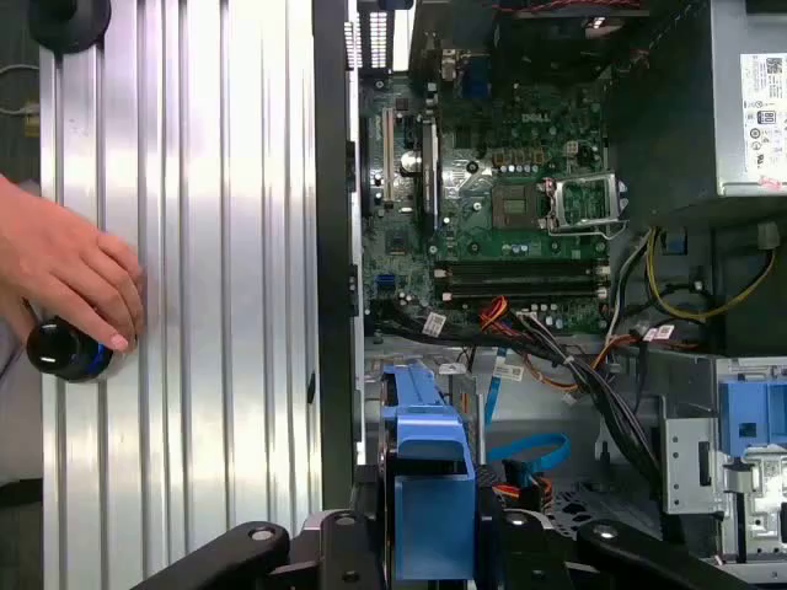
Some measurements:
If the camera turned away from the black knob by mistake, from which edge of the view would the black knob leave, right or left?
1) left 2) right
1) left
Suppose a cable pulls the black knob and the blue carrier toward the lens at the same speed. Does the blue carrier arrive first?
1) no 2) yes
2) yes
Which statement about distance from the camera is true: the blue carrier is nearer or the black knob is nearer?
1) the black knob is nearer 2) the blue carrier is nearer
2) the blue carrier is nearer
If a robot that mixes up left and right were told to grab the one on the left in this view, which of the blue carrier or the black knob would it grab?
1) the black knob 2) the blue carrier
2) the blue carrier
